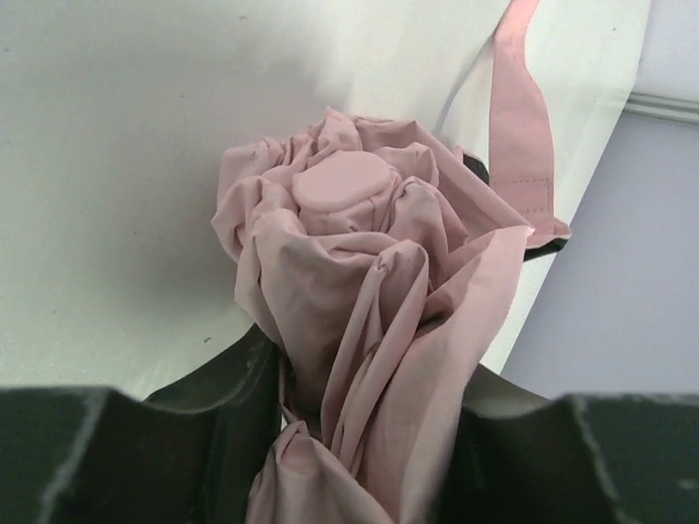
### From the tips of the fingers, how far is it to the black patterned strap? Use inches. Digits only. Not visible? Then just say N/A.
N/A

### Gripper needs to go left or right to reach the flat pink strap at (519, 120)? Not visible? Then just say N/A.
right

